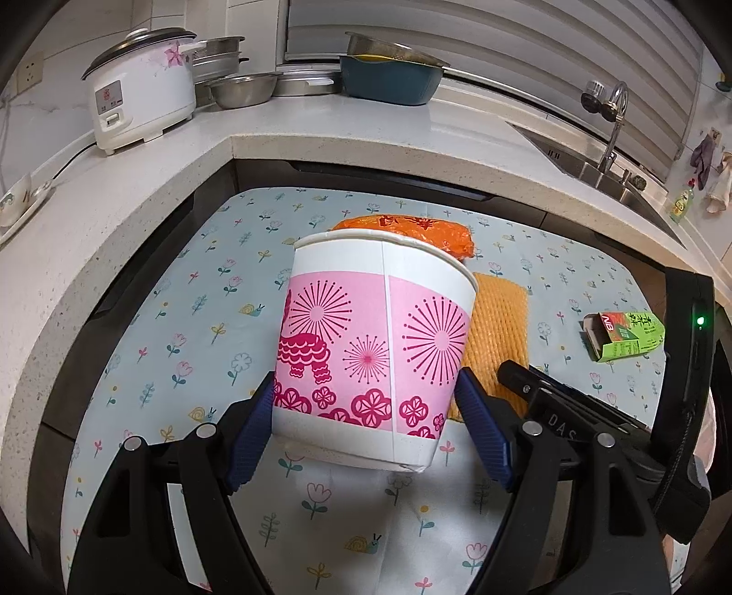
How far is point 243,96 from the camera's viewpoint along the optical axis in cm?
45.2

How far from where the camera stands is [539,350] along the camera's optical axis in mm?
219

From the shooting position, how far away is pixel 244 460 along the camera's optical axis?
71mm

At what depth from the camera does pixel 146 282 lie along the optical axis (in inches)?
9.04

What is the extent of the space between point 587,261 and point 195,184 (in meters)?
0.561

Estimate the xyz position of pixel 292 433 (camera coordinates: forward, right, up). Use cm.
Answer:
(9.4, -2.8, -5.1)

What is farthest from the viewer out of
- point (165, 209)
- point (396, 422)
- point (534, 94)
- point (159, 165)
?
point (534, 94)

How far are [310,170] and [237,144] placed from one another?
124mm

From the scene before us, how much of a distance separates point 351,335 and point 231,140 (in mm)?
393

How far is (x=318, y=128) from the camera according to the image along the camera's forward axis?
351 millimetres

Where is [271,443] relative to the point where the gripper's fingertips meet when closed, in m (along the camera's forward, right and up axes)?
(0.026, -0.061, -0.060)

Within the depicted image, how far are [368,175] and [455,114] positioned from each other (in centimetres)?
40.6

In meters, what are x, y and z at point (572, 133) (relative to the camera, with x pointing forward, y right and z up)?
(0.658, 0.716, 0.568)

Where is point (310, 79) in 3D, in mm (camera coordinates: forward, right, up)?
(523, -137, 527)

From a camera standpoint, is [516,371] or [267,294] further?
[267,294]

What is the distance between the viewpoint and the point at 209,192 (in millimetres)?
330

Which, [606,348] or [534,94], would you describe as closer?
[606,348]

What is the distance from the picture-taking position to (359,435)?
8.9 centimetres

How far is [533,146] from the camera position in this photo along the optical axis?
492mm

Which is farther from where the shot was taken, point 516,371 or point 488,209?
point 488,209

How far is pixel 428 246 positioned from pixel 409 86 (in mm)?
609

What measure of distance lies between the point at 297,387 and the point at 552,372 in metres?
0.221

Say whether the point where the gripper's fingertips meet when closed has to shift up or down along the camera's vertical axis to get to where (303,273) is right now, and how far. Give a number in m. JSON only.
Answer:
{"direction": "up", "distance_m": 0.044}

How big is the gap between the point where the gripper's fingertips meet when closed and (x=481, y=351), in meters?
0.112

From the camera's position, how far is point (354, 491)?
0.467 feet

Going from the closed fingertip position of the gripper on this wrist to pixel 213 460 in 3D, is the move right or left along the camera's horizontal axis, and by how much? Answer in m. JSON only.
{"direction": "left", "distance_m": 0.044}

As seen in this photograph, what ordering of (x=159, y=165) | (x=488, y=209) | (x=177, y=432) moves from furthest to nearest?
(x=488, y=209) > (x=159, y=165) > (x=177, y=432)
